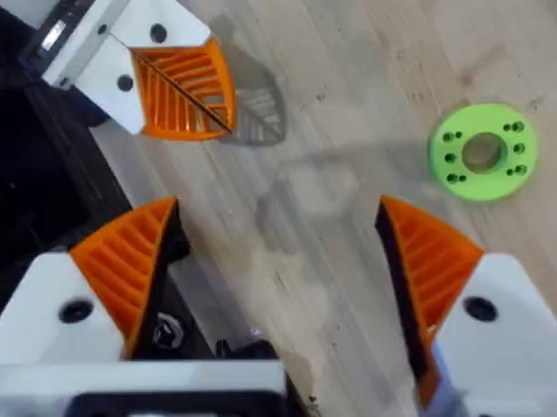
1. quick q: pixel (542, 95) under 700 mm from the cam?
Yep
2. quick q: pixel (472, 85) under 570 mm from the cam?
Yep
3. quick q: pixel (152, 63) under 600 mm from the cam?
Yep
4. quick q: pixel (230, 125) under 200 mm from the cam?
Nope
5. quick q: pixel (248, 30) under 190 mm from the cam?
Nope
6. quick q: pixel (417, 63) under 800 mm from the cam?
Yep
